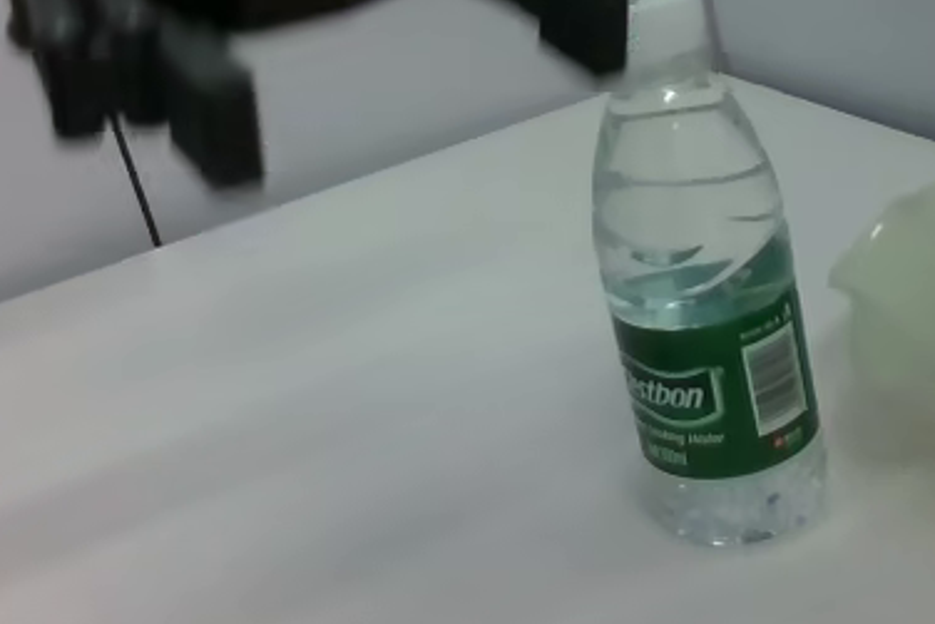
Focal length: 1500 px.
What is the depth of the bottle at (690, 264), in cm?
45.5
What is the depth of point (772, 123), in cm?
85.2
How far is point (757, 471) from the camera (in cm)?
46.7
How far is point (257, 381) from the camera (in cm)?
67.3
